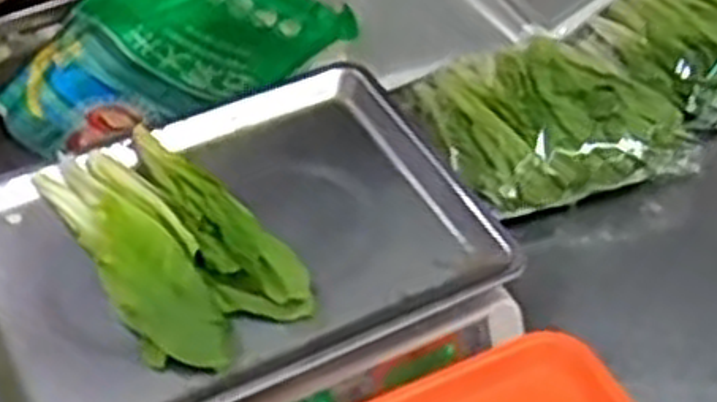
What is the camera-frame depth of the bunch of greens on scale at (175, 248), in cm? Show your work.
Edges: (90, 151), (226, 368)
Actual size parallel to the image plane ≈ 16.8 cm
Size in pixels = sqrt((226 - 90)^2 + (368 - 151)^2) = 256 px
Focal length ≈ 1110 px
Depth = focal length * actual size / size in pixels = 1110 * 16.8 / 256 = 72.8 cm
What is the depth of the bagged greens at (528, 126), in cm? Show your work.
Edges: (395, 94), (697, 161)
Actual size parallel to the image plane ≈ 26.0 cm
Size in pixels = sqrt((697 - 395)^2 + (161 - 94)^2) = 309 px
Depth = focal length * actual size / size in pixels = 1110 * 26.0 / 309 = 93.4 cm
